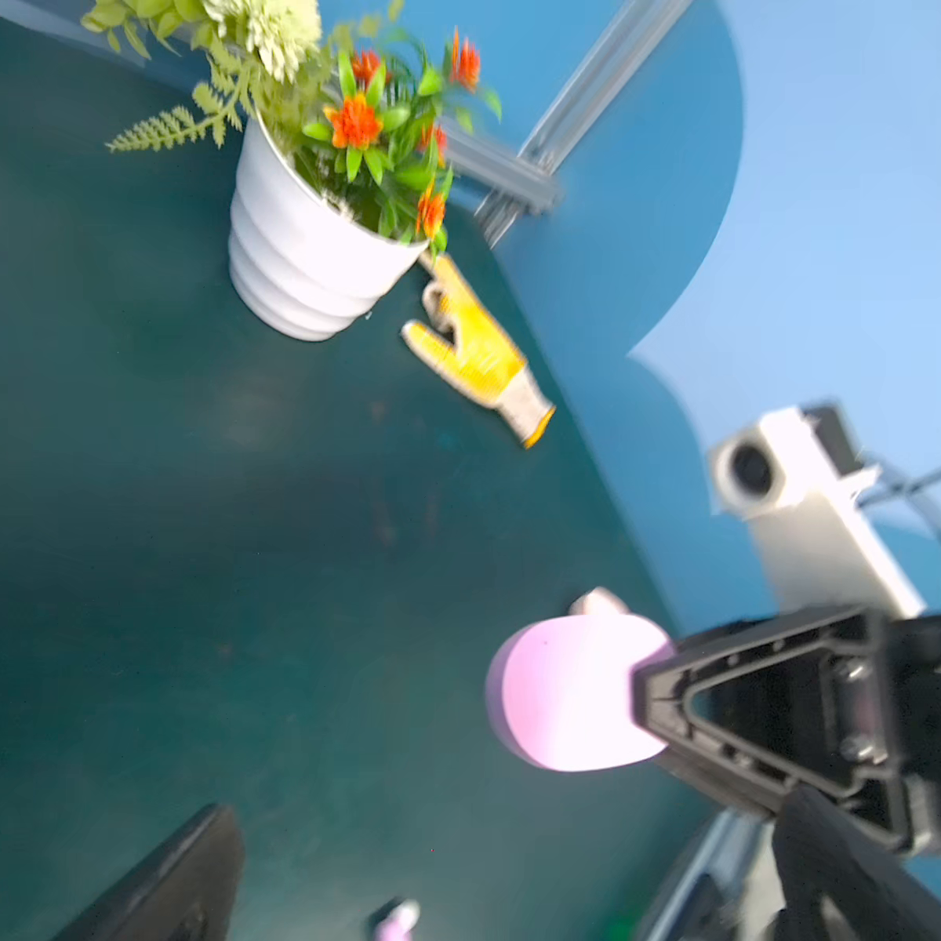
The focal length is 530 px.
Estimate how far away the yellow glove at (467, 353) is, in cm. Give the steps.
True size ≈ 17.9 cm
Edges: (423, 294), (534, 442)
Size in pixels = √((534 - 423)² + (442 - 294)²) = 185 px
Depth = focal length · true size / size in pixels = 530 · 17.9 / 185 = 51.3 cm
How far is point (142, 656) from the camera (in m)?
0.263
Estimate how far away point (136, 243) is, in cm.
35.4
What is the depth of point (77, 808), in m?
0.226
